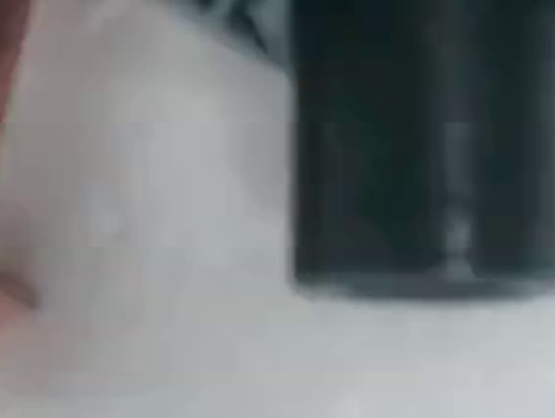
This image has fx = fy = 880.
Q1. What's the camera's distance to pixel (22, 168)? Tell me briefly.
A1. Depth: 14 centimetres.

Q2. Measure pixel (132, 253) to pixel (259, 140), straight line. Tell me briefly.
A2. That's roughly 3 centimetres.

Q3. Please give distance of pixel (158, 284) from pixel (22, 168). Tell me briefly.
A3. 3 centimetres

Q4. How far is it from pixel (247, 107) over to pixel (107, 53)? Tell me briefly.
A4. About 2 centimetres, straight-line.

